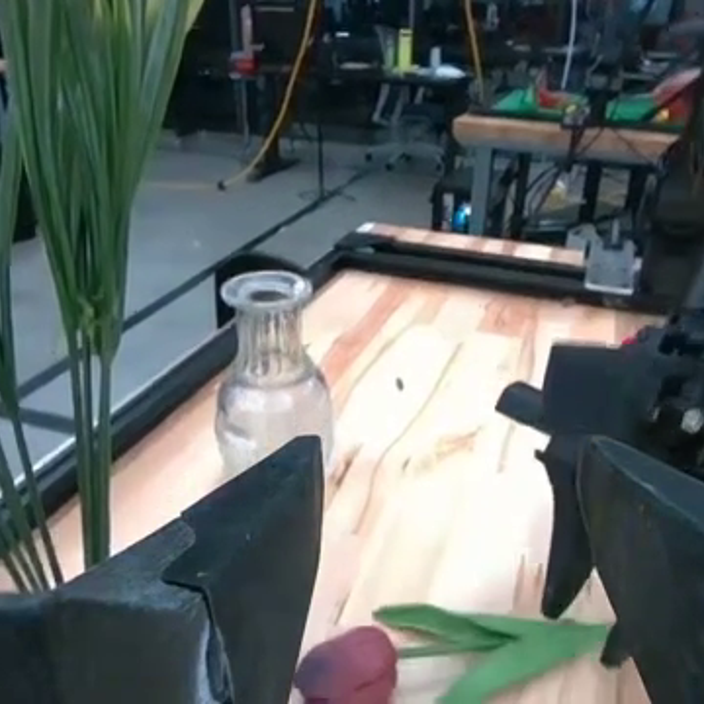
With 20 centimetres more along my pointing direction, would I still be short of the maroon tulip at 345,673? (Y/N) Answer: N.
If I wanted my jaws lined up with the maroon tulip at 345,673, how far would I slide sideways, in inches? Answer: Just about 1.2 inches left.
